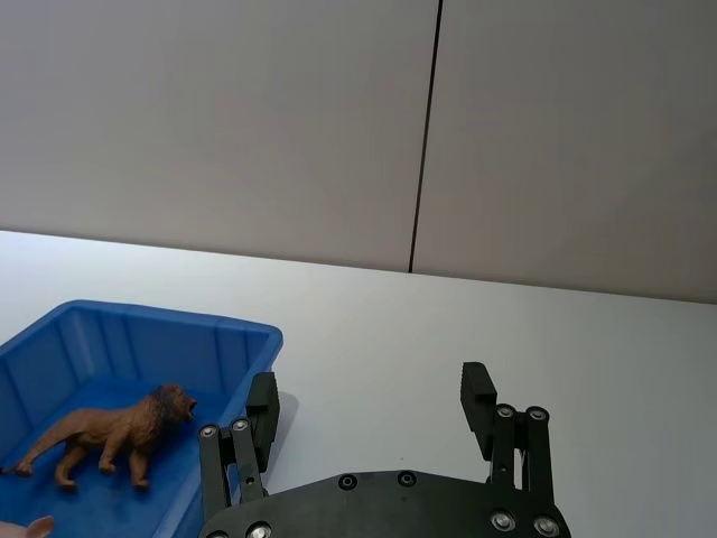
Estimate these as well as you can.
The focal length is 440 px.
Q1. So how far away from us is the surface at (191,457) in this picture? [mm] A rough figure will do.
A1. The camera sees the surface at (191,457) at a depth of 302 mm.

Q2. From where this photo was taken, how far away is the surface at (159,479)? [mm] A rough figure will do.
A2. The depth of the surface at (159,479) is 288 mm.

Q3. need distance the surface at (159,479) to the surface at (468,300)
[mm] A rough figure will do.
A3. Between the surface at (159,479) and the surface at (468,300), the distance is 357 mm.

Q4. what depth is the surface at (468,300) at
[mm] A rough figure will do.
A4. Seen from the camera, the surface at (468,300) lies at a depth of 511 mm.

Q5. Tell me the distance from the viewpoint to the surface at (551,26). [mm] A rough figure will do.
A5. The camera depth at the surface at (551,26) is 428 mm.

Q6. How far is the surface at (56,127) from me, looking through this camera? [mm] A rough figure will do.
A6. From the lens, the surface at (56,127) is about 554 mm away.

